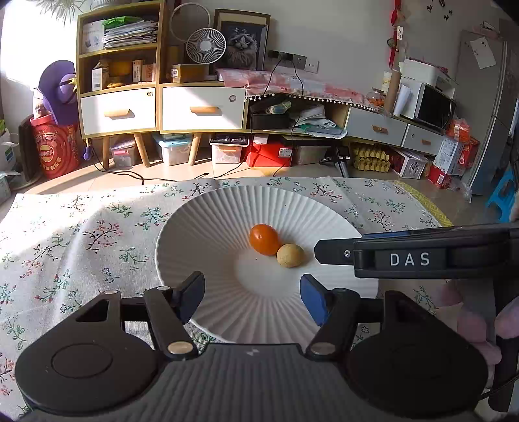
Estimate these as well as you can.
1. Is the orange tomato's width bigger than 2cm?
yes
